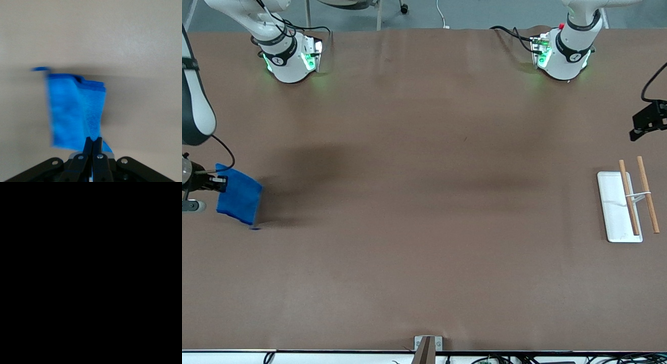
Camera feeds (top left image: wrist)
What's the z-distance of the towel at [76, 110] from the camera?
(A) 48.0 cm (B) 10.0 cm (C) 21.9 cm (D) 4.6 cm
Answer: (C)
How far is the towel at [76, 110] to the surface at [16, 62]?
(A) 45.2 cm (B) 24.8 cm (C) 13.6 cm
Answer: (C)
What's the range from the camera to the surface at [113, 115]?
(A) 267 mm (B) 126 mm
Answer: (A)
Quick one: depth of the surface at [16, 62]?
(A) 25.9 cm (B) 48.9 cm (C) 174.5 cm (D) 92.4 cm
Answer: (A)
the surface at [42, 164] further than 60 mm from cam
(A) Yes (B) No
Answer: (A)
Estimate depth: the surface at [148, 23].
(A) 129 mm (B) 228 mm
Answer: (B)
